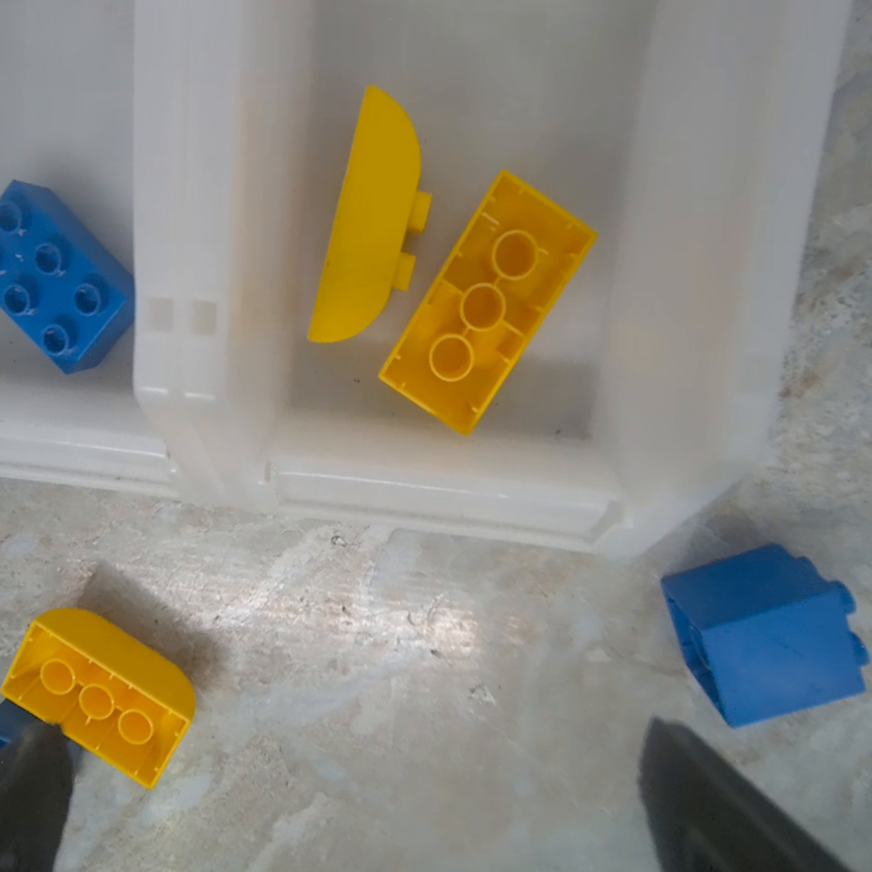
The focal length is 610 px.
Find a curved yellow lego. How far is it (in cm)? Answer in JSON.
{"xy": [380, 211], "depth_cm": 16.3}
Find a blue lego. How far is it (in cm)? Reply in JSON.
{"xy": [774, 653], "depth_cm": 17.7}
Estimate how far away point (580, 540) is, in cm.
17.5
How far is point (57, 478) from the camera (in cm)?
18.8
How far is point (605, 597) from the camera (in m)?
0.213
